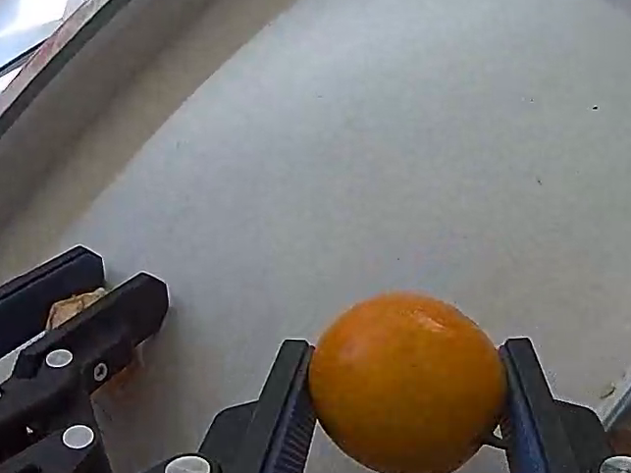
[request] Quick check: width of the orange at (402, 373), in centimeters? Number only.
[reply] 3.5
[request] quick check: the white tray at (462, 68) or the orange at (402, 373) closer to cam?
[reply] orange
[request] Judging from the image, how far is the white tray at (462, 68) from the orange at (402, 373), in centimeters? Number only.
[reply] 11.3
